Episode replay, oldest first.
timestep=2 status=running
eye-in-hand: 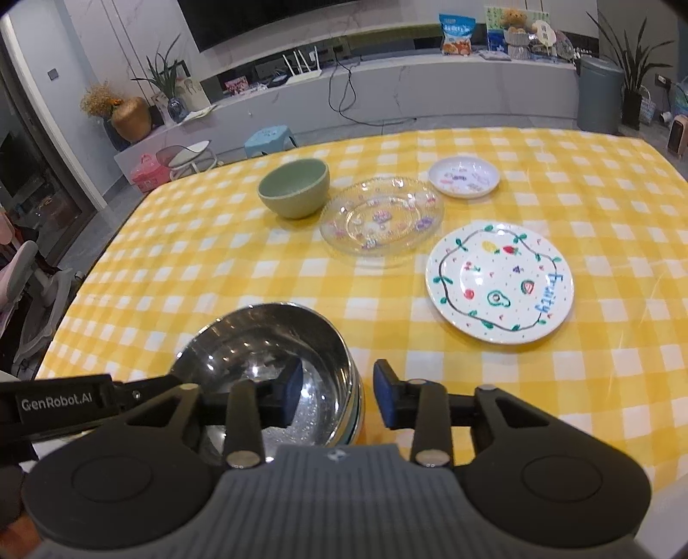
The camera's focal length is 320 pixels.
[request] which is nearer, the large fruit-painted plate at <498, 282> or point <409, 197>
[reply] The large fruit-painted plate at <498, 282>
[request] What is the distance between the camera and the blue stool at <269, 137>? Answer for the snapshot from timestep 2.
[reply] 136.0 cm
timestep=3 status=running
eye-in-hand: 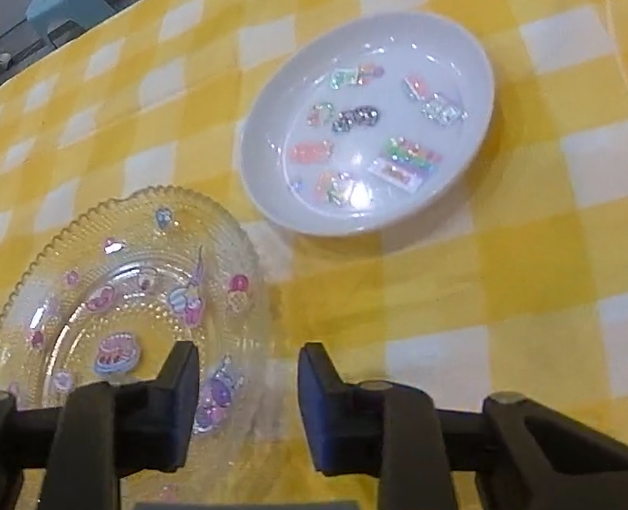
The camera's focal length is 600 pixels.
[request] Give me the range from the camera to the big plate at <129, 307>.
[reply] 22.8 cm
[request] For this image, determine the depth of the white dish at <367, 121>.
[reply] 21.1 cm
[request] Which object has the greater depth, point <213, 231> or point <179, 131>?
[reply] Point <179, 131>
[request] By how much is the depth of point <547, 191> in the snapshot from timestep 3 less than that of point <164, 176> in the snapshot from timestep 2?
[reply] 154.3 cm
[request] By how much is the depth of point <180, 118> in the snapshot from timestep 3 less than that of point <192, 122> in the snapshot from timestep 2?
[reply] 138.1 cm
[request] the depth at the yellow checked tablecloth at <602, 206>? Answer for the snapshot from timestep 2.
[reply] 29.8 cm
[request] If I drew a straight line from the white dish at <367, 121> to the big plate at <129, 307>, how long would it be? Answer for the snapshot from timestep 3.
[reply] 11.4 cm
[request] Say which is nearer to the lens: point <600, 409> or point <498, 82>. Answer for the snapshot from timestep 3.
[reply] Point <600, 409>
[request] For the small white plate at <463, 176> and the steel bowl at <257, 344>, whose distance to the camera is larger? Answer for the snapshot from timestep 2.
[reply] The small white plate
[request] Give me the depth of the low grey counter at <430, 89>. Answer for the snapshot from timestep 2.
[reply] 132.3 cm
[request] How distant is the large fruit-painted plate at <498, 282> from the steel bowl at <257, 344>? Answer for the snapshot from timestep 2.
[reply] 21.6 cm
